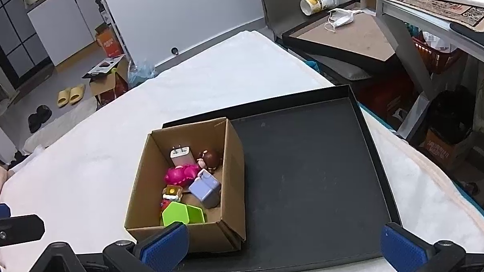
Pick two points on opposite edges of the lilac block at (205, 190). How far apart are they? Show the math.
Physical span ≈ 4.6 cm
Endpoints: (197, 199), (217, 179)
Span in pixels = sqrt((217 - 197)^2 + (199 - 179)^2) = 28 px
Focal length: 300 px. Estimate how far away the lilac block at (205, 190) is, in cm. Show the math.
Distance = focal length * physical span / span in pixels = 300 * 4.6 / 28 = 49.3 cm
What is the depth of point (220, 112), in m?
0.629
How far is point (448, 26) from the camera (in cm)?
37.3
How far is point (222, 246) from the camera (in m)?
0.417
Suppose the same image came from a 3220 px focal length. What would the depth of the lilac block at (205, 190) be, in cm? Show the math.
Distance = focal length * physical span / span in pixels = 3220 * 4.6 / 28 = 529.0 cm
